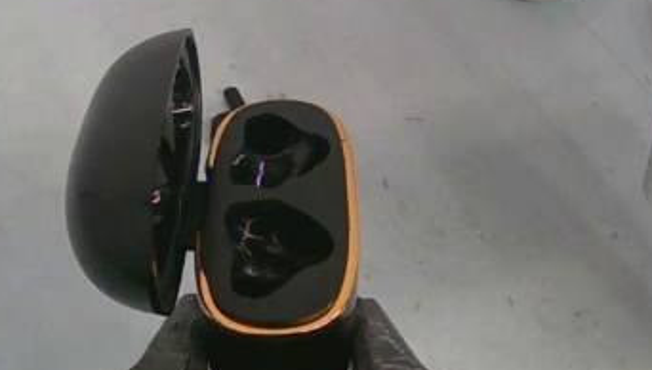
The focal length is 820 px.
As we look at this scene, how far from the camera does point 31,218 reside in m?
0.262

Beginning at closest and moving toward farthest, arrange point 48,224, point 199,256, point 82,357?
point 199,256, point 82,357, point 48,224

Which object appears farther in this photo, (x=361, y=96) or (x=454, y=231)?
(x=361, y=96)

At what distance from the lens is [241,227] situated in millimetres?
117

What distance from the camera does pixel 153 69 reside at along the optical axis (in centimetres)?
11.7

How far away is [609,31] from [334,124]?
30.7 cm

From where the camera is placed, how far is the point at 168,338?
0.393ft

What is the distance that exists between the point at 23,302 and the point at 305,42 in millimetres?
159

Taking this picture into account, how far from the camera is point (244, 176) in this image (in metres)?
0.125

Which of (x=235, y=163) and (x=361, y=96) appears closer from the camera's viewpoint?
(x=235, y=163)

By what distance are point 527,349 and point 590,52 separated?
0.167 meters

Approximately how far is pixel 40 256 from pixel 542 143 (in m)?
0.203

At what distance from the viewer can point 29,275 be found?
0.823 feet

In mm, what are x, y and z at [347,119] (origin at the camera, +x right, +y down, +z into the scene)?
(8, -25, 323)

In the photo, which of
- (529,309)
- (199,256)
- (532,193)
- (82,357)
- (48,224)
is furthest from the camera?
(532,193)

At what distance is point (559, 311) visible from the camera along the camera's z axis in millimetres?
294

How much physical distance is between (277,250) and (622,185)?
0.258 m

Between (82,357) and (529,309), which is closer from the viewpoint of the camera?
(82,357)

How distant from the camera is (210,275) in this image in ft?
0.362

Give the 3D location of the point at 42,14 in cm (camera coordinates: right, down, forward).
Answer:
(-10.9, -6.6, 31.5)

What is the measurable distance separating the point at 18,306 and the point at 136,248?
0.534ft

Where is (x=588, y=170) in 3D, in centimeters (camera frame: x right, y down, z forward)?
(10.8, -0.6, 34.0)

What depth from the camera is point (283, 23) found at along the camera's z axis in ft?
1.135
